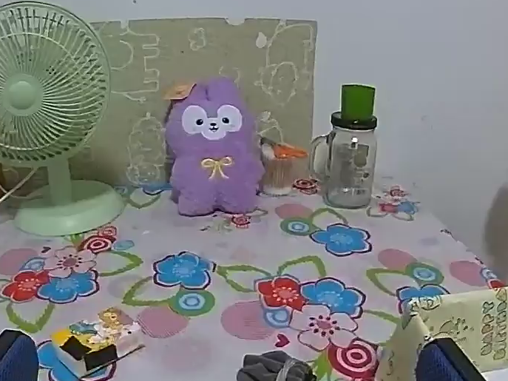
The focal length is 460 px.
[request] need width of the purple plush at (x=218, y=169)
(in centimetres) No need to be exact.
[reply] 13 cm
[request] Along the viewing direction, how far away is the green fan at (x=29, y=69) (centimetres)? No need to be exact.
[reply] 49 cm
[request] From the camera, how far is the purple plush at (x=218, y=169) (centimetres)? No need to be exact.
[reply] 67 cm
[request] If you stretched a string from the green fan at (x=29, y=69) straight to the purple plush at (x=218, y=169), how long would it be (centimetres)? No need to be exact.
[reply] 31 cm
